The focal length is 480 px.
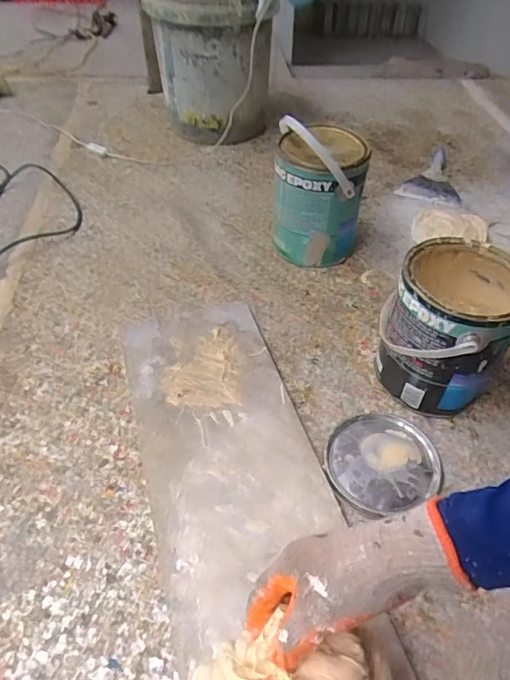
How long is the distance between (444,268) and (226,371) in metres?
0.350

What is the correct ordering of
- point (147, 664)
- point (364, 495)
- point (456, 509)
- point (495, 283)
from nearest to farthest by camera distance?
point (456, 509)
point (147, 664)
point (364, 495)
point (495, 283)

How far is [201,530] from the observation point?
55.1cm

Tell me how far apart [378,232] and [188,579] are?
75.8cm

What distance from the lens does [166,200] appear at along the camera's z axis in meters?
1.072

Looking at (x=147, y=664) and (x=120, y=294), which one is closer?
(x=147, y=664)

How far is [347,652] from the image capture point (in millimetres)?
361

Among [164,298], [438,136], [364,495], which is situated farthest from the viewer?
[438,136]

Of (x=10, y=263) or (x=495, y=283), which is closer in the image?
(x=495, y=283)

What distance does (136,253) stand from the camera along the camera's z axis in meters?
0.939

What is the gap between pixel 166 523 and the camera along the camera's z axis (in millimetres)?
567

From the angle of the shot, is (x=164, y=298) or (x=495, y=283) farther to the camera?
(x=164, y=298)

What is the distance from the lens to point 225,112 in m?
1.199

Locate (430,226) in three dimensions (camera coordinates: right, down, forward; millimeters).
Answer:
(366, -236, 997)

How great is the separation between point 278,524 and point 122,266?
57.0 centimetres

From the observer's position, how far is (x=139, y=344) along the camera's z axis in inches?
30.06

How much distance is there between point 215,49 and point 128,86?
1.773ft

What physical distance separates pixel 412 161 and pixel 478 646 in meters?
1.086

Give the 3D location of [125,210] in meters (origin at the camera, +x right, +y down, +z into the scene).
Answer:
(-0.275, -0.274, 1.047)

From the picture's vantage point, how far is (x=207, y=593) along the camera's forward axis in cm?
50.8

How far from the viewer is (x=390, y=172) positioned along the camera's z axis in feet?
3.880

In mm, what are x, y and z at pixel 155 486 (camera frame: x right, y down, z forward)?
(-123, 182, 601)

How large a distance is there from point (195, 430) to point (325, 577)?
34.5 centimetres
